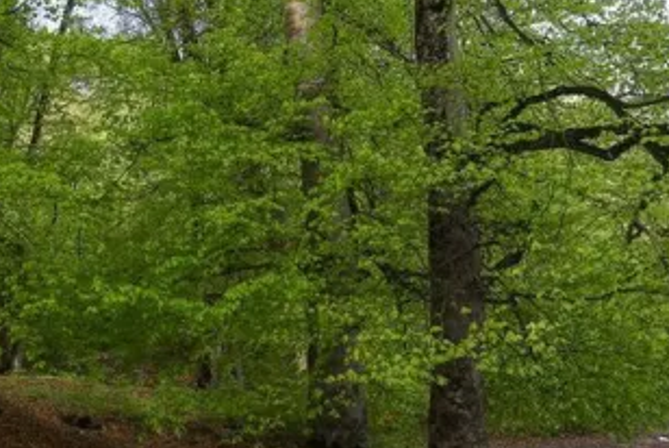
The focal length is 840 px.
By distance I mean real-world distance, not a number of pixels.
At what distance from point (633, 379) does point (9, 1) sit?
9041 mm

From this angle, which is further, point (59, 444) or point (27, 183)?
point (59, 444)

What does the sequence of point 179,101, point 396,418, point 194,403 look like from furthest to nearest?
point 396,418, point 194,403, point 179,101

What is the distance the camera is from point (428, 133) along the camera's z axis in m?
9.36

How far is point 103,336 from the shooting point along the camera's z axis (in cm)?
1038

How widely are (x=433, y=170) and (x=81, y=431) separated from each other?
9090mm

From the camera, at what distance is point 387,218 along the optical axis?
10470mm

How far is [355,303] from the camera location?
31.0 ft

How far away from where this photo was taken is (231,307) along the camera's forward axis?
29.7 feet

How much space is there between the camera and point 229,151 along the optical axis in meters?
9.50

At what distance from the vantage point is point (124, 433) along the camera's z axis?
52.2ft

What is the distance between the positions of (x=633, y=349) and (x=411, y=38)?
5.10 meters

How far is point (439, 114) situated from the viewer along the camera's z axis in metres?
9.99

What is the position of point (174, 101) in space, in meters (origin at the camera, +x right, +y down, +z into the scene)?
(-1.93, -1.48, 9.83)

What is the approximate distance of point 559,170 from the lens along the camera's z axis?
32.3 ft

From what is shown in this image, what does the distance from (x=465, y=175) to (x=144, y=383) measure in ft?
36.7

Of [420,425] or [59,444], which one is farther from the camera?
[420,425]

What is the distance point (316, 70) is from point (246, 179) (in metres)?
1.64

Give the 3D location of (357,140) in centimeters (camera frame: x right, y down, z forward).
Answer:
(23, -99, 988)

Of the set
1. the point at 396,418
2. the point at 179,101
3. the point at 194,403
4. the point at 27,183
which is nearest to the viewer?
the point at 27,183

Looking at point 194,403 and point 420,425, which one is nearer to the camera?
point 194,403

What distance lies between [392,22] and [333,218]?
11.0 feet

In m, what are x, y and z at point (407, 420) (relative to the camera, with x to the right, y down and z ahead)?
(1.31, 3.77, 16.92)
